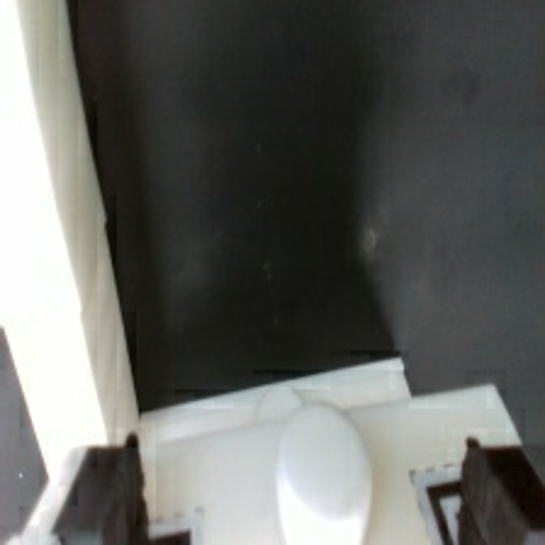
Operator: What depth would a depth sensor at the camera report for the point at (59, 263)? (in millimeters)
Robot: 104 millimetres.
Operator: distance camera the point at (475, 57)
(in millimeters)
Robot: 134 millimetres.
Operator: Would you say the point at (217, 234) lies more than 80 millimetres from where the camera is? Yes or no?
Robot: Yes.
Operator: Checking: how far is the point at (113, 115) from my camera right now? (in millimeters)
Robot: 124 millimetres.
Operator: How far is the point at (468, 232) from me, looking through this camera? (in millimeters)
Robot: 156 millimetres.
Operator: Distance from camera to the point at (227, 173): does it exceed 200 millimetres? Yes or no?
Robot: No.
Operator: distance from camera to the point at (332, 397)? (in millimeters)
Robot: 165 millimetres.
